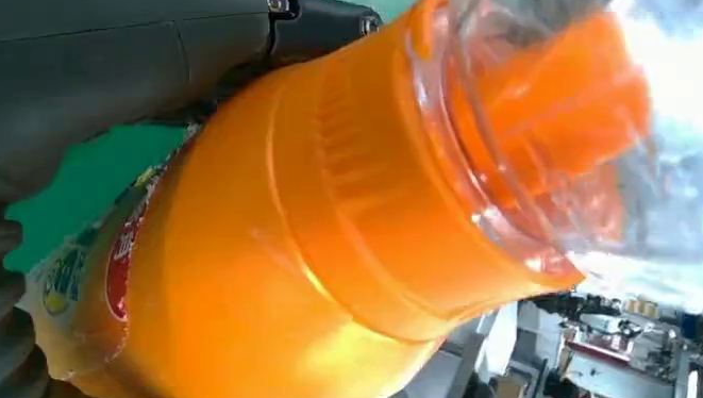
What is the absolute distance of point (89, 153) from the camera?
1.005 ft

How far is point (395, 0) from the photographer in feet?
1.927

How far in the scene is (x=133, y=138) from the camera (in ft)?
1.089

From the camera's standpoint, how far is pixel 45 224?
0.291m
